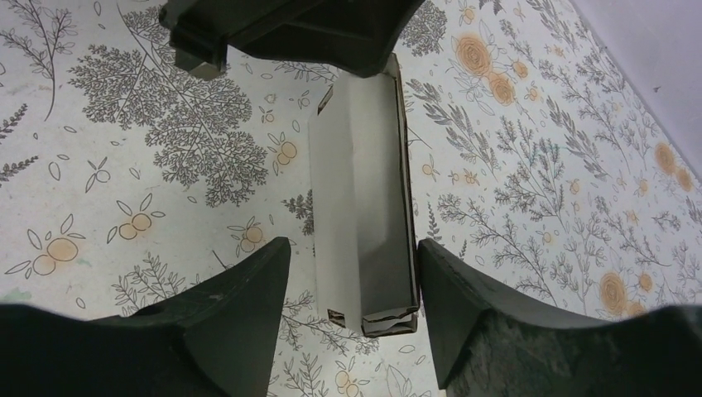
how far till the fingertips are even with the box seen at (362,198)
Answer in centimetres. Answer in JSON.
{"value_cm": 2.5}
